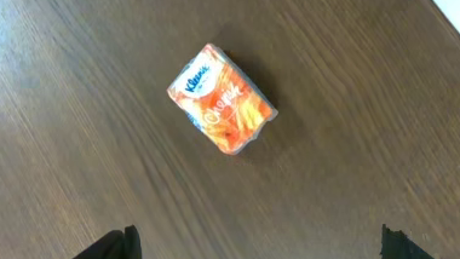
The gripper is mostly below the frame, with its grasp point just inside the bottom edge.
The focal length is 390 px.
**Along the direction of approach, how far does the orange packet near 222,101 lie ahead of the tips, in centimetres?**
20.6

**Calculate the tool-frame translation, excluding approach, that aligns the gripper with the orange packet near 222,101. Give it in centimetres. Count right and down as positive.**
-2.2, 4.6

